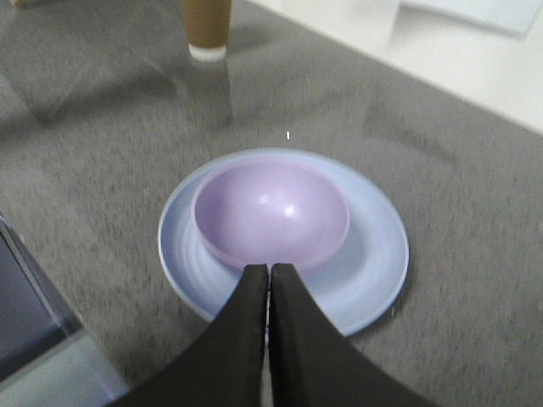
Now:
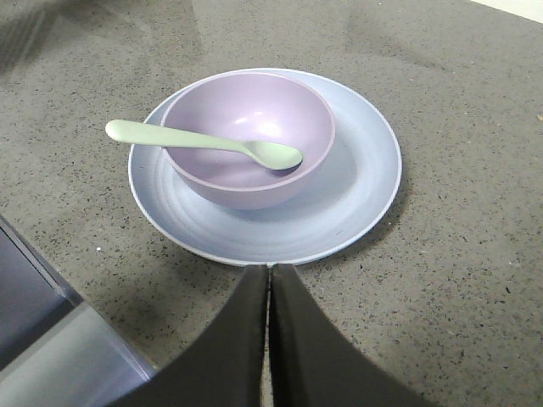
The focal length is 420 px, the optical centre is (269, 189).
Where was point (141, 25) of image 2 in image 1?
[182, 96]
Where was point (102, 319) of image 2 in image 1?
[114, 373]
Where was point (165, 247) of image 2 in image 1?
[180, 310]
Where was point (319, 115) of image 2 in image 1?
[336, 203]
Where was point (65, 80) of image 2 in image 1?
[108, 139]
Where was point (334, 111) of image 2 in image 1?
[350, 197]
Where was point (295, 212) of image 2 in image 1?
hidden
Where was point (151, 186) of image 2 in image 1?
[176, 249]
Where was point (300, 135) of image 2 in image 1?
[317, 217]
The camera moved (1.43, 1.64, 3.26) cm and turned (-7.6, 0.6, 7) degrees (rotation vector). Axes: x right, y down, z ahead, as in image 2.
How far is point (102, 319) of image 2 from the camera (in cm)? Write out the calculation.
In image 1: (114, 373)
Lens distortion: small
Without the rotation = (114, 373) rotated by (7.6, -0.6, -7) degrees = (136, 327)
Disparity in x = 136 - 102 = 34 px
Pixels from centre = 136 - 269 = -133 px
Depth = (focal length * move right - pixels from centre * move ahead) / disparity = (420 * 1.43 - (-133) * 3.26) / 34 = (600.6 - (-433.58)) / 34 = 1034.18 / 34 = 30.4 cm
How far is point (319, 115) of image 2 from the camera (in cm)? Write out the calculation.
In image 1: (336, 203)
Lens distortion: small
Without the rotation = (336, 203) rotated by (7.6, -0.6, -7) degrees = (330, 139)
Disparity in y = 139 - 115 = 24 px
Pixels from centre = 139 - 189 = -50 px
Depth = (focal length * move down - pixels from centre * move ahead) / disparity = (420 * 1.64 - (-50) * 3.26) / 24 = (688.8 - (-163)) / 24 = 851.8 / 24 = 35.5 cm
